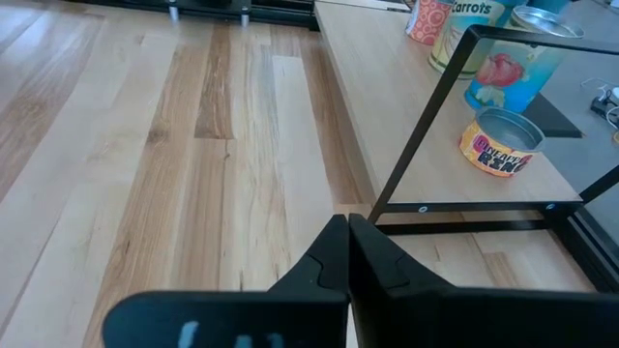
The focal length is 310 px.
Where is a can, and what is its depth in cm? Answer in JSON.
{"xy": [501, 140], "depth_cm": 27.2}
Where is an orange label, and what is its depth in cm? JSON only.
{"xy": [499, 159], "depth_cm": 27.8}
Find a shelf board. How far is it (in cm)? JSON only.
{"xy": [388, 77], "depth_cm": 37.9}
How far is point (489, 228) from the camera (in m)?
0.302
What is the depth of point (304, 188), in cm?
30.1
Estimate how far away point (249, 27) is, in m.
0.500
